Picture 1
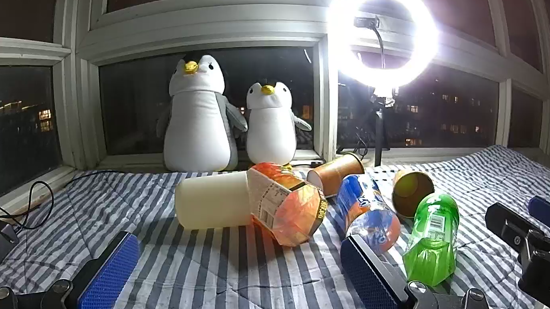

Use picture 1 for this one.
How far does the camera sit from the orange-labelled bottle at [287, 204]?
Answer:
25.5 centimetres
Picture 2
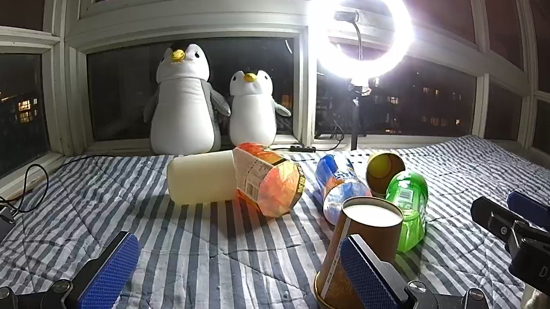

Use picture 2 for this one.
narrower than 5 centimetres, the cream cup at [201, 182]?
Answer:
no
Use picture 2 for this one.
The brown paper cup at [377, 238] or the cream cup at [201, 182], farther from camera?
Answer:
the cream cup
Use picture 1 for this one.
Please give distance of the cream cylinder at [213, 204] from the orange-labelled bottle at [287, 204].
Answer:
9.6 centimetres
